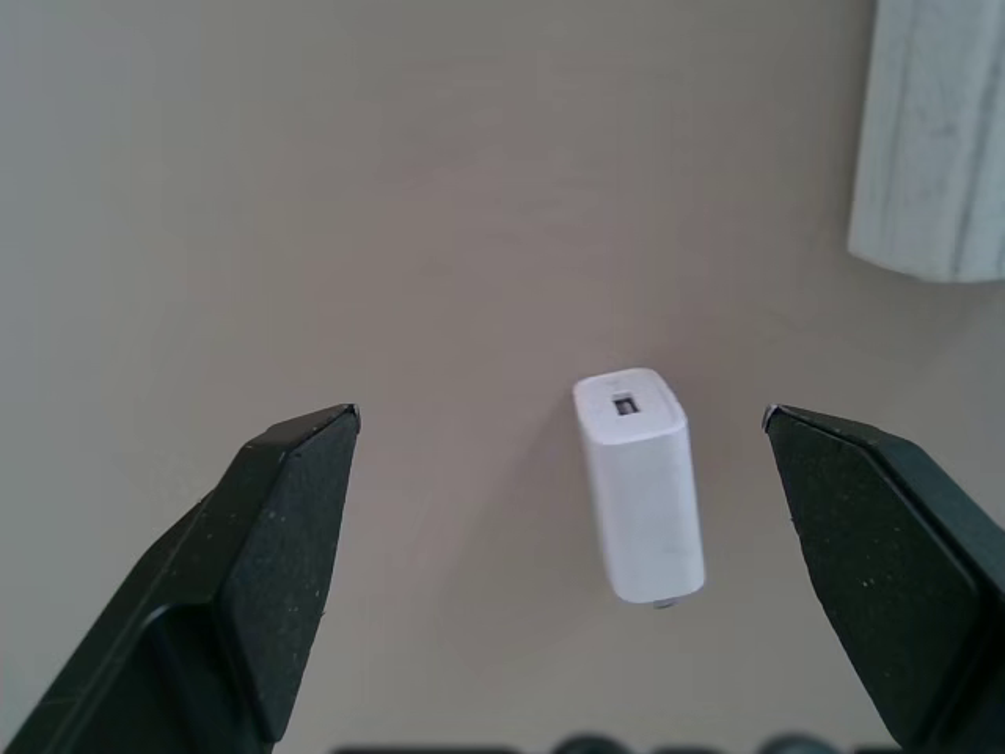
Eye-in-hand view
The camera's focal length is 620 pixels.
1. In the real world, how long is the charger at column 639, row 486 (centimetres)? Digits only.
5.8
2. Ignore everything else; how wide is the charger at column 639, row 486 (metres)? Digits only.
0.024
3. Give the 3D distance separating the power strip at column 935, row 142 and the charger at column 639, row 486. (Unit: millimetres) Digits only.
91
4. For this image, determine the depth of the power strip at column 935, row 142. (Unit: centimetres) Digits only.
11.9
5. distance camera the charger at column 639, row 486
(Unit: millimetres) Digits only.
141
